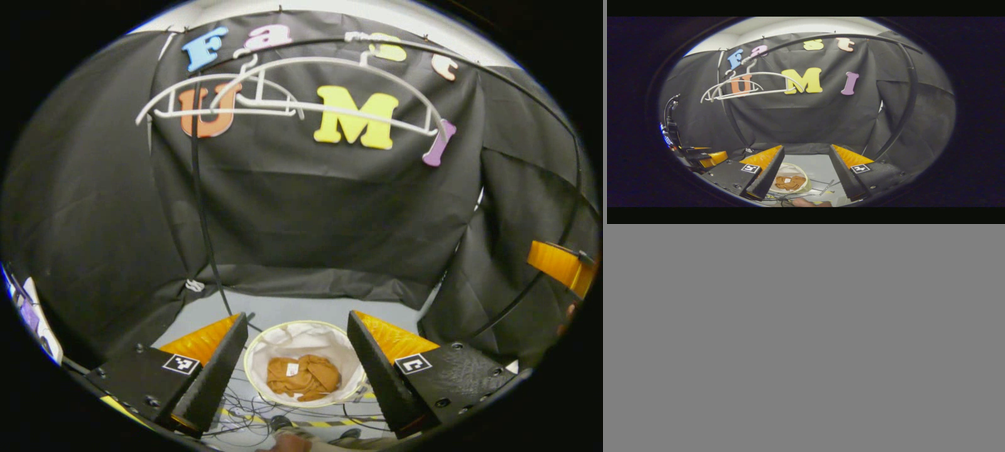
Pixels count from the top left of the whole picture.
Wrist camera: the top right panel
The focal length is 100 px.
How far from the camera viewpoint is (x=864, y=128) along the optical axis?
0.95 m

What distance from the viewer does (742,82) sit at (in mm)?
654

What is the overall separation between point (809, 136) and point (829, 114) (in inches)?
16.70

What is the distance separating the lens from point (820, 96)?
2.884 feet

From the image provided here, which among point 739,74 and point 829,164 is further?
point 829,164

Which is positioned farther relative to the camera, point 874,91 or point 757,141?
point 757,141

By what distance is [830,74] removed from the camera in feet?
2.46

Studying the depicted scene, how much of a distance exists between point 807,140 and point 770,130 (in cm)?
50.5

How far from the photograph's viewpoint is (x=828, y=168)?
2.887 ft

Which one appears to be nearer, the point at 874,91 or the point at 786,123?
the point at 874,91

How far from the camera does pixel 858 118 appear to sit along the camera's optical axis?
0.92 m

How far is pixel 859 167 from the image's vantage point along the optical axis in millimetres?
72

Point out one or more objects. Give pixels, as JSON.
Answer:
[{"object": "brown clothes", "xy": [790, 183]}, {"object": "laundry hamper", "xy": [806, 184]}]

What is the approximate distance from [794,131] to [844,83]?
84.5cm

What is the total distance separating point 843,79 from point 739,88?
0.99m

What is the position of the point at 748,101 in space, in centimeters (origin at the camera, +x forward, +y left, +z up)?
(78.6, 57.8, 20.6)

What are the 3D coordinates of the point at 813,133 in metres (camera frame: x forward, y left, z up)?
(1.175, -0.088, -0.196)

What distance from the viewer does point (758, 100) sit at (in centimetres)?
82.3
